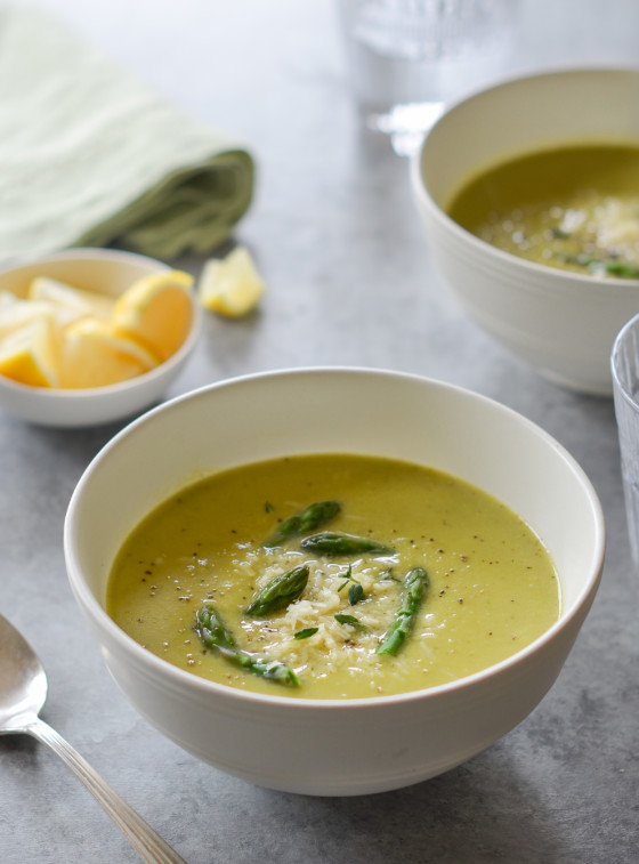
**What is the distance between the camera and the point at (362, 216) in inches? Number only.**
32.7

**What distance separates the lemon wedge at (99, 355) from the camera in inches? Number only.**
26.3

**Give the depth of the bowl rim at (323, 704) relative to the camera. Give it in inches. Number only.**
17.5

**Is the green asparagus soup at (333, 578) further back in the scene than the point at (278, 260)?**
No.

**So how far is the point at (66, 221) from the green asparagus soup at (333, 578) in inches? Number only.**
12.3

**How far is the point at (478, 468) from me, looking through this camera in inches? Number only.**
22.4

**Range to the point at (66, 221) in inches? Number only.**
30.6

